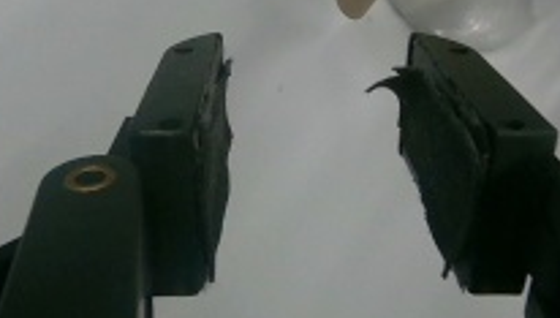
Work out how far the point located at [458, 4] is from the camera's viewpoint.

~25.4 centimetres.

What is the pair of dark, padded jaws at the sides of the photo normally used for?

The jaws are normally used for grasping and holding objects.

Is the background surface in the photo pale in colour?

Yes, it is pale.

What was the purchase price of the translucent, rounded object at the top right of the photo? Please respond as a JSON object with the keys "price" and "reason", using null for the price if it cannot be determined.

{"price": null, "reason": "The purchase price cannot be determined from the photo."}

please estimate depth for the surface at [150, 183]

~7.9 centimetres.

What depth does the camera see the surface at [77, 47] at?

~22.4 centimetres.

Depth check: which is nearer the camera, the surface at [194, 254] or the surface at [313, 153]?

The surface at [194, 254].

